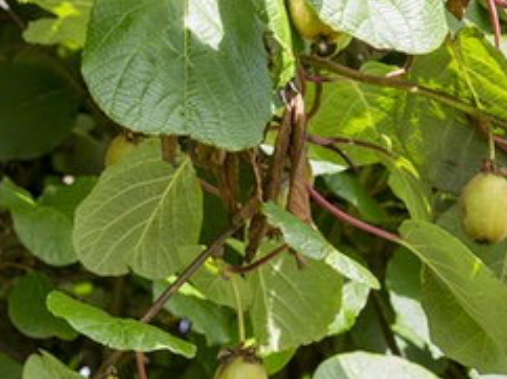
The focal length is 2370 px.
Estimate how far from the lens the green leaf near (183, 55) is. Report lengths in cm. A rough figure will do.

Around 145cm.

